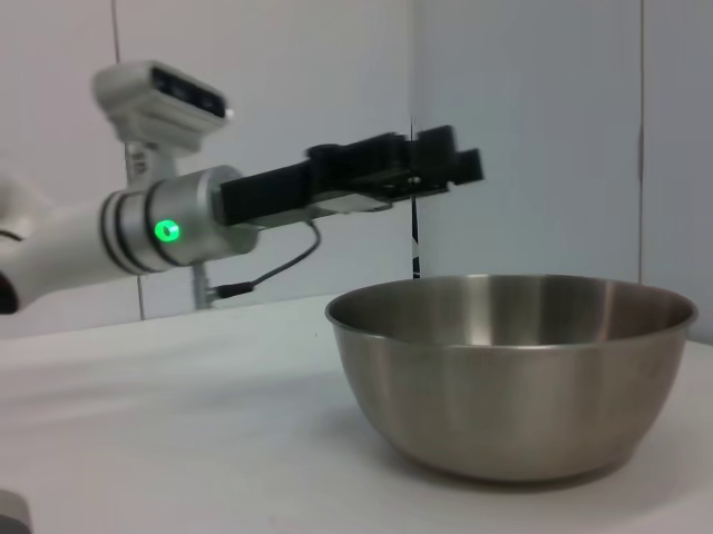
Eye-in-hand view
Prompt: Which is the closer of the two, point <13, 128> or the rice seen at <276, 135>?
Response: This photo doesn't show any rice.

Prompt: The bowl seen at <513, 378> and point <232, 139>: how much farther off is the second one? Measure in cm. No need to be exact.
Response: ~56 cm

Prompt: Find the green light. Give the pixel, then the depth in cm.
Response: <167, 230>, 45 cm

